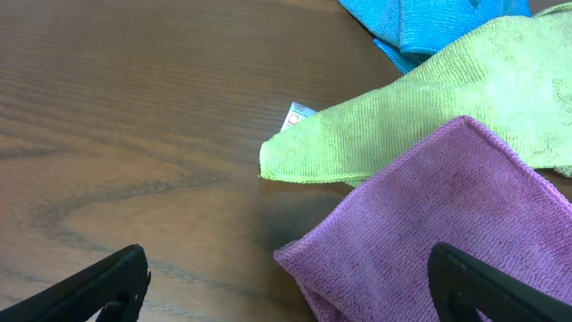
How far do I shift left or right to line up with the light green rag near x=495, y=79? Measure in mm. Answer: 125 mm right
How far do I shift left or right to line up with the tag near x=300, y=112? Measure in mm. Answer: 12 mm right
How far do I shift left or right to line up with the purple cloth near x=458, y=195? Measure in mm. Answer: 95 mm right
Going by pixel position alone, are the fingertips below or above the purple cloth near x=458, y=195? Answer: Below
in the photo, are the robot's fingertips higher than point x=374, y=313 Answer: Yes
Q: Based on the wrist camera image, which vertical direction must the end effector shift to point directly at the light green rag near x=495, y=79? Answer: Up
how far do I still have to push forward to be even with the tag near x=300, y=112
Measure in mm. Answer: About 142 mm
